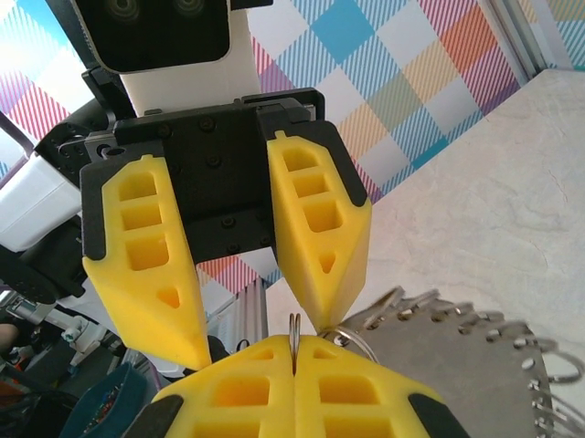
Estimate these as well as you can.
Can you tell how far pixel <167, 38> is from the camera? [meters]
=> 0.117 meters
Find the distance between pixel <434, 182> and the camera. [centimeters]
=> 65.3 centimeters
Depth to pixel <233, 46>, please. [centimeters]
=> 12.8 centimeters
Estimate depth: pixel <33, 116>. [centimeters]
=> 66.8 centimeters
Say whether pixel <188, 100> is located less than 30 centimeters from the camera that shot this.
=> yes
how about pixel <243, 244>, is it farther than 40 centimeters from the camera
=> no
